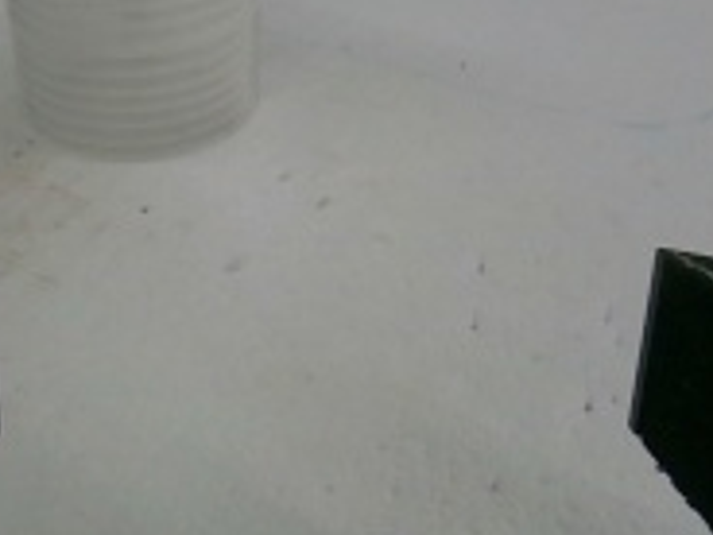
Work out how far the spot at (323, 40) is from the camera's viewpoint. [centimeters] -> about 27.9 cm
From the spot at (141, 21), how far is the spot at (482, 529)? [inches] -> about 5.4 in
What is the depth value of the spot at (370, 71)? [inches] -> about 10.3 in
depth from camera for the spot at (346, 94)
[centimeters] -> about 25.1 cm
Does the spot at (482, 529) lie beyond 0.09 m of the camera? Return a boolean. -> true
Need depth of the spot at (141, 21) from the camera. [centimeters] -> about 19.8 cm
